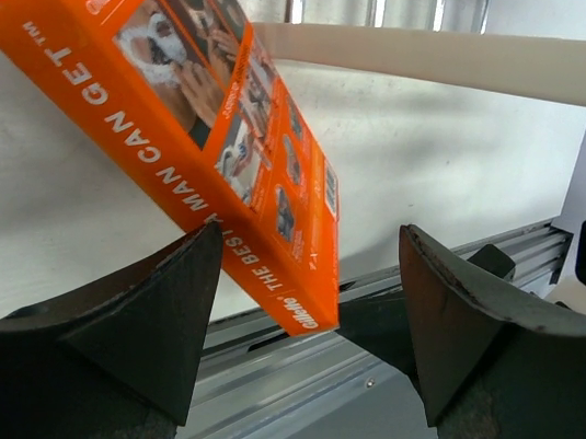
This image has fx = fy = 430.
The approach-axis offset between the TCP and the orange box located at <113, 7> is 1.9 centimetres.
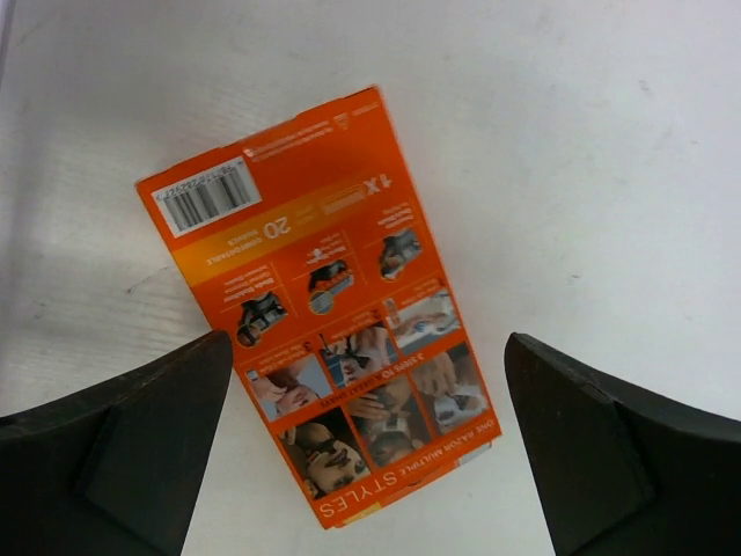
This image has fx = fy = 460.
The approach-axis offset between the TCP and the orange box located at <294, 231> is 4.8 centimetres.
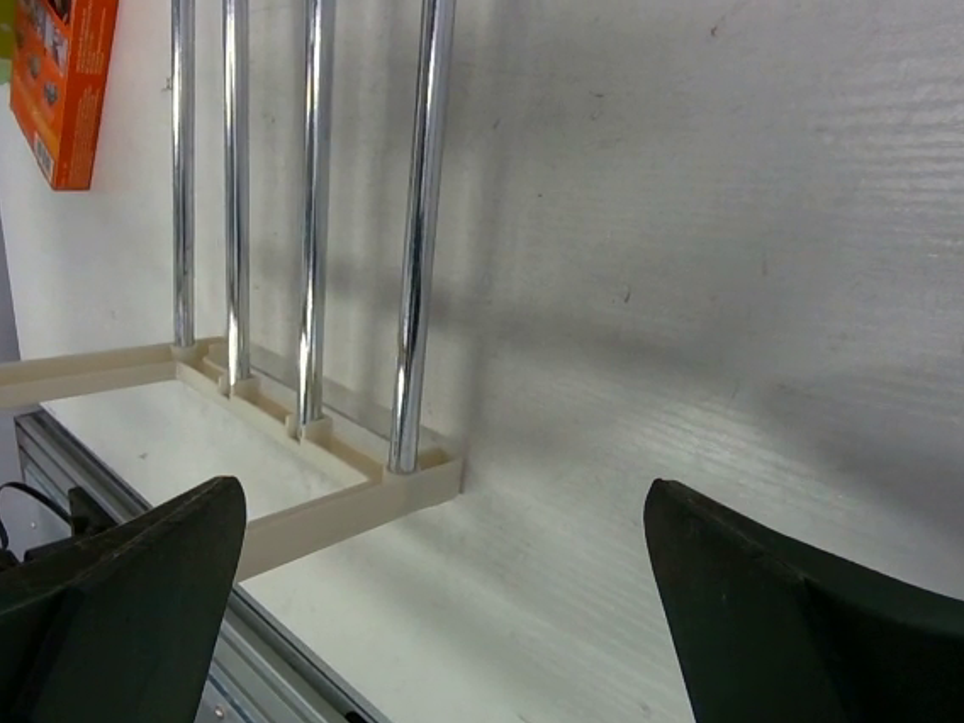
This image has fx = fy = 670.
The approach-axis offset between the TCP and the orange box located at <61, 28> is 33.5 centimetres.
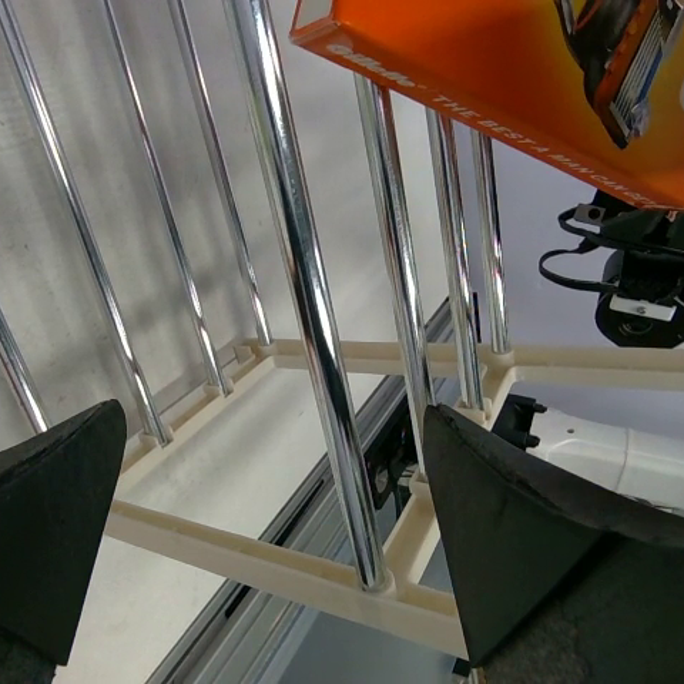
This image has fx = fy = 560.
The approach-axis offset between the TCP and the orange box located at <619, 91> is 9.2 centimetres.
